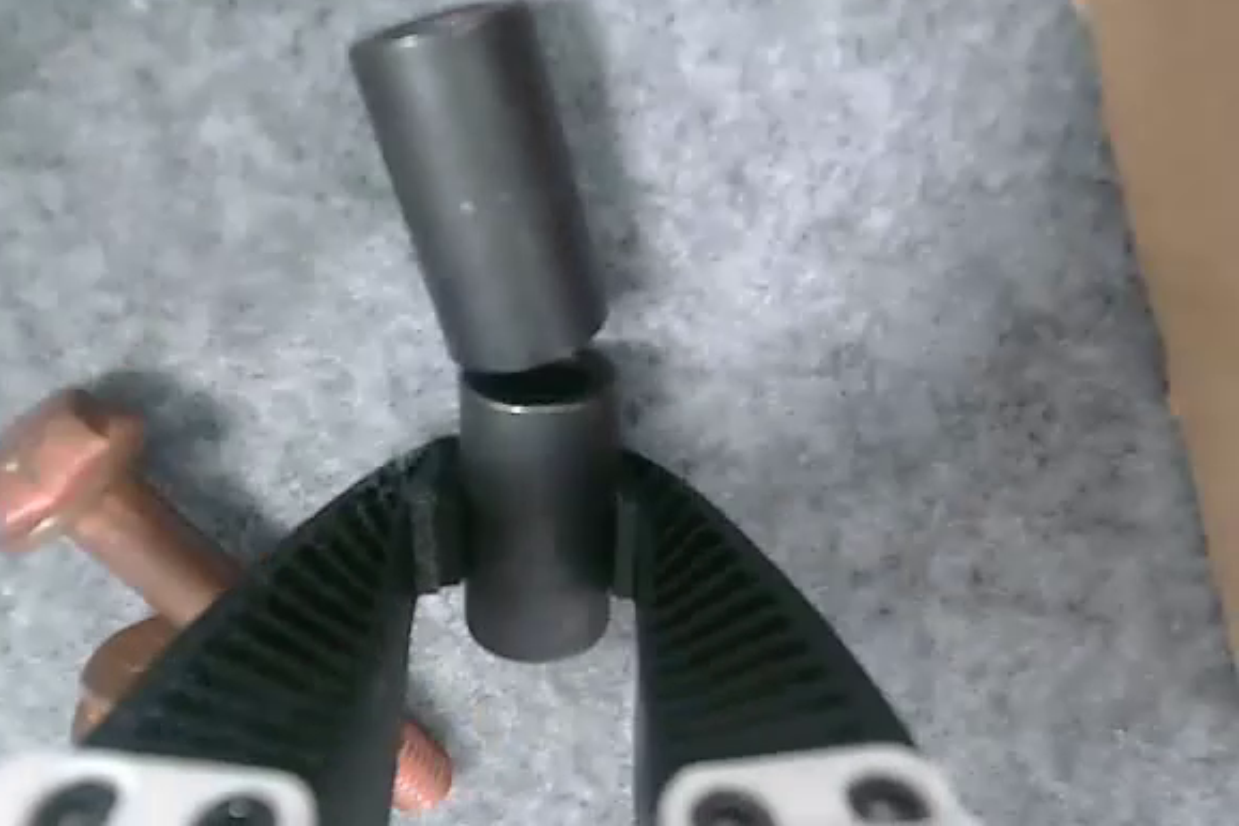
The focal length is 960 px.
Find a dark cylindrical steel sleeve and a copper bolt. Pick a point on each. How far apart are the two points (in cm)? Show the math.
Dark cylindrical steel sleeve: pixel (452, 82), depth ≈ 8.8 cm
Copper bolt: pixel (56, 473), depth ≈ 10.1 cm
Offset across the image ≈ 5.7 cm
Depth offset = 10.1 - 8.8 = 1.3 cm
Straight-line distance = √(offset across the image² + depth offset²) = √(5.7² + 1.3²) = 5.8 cm
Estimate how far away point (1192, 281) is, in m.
0.105
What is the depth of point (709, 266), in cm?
11.2
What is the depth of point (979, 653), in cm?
13.7
